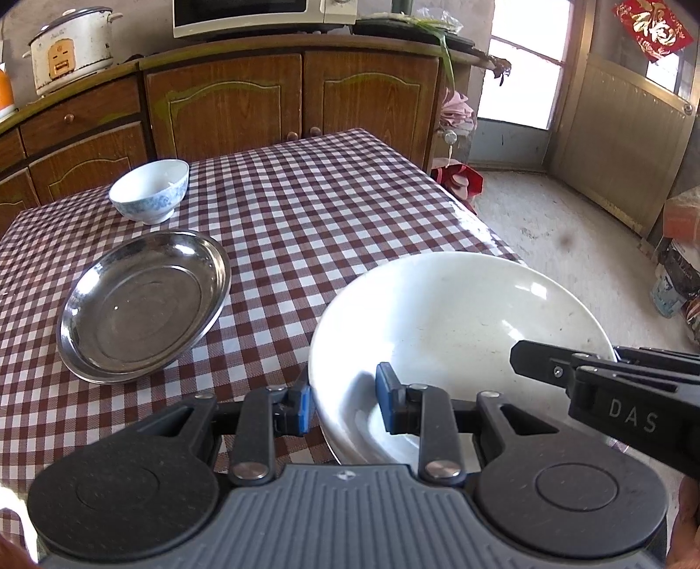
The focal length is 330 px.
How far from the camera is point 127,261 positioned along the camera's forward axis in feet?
1.115

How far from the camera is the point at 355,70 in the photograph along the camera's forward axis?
666mm

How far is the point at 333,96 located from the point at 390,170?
0.323 metres

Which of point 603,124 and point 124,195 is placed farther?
point 603,124

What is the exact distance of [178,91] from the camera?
0.566 metres

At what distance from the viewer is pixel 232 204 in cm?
46.4

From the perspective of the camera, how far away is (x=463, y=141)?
144.1 cm

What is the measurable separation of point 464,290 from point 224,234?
33.8cm

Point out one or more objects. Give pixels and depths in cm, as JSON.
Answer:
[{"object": "steel plate", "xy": [145, 303], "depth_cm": 31.4}, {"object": "checked tablecloth", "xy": [306, 210], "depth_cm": 46.0}]

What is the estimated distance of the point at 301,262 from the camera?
1.231 feet

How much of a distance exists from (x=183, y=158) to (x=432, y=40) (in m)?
0.720

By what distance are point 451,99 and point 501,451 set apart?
1.174 m

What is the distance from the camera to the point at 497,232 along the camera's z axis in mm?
1278

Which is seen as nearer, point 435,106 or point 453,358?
point 453,358

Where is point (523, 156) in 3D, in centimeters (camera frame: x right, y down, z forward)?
(117.5, -95.4, 181.3)

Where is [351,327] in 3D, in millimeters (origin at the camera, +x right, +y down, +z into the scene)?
(2, 14, 161)

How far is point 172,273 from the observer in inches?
13.62

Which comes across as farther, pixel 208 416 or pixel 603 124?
pixel 603 124
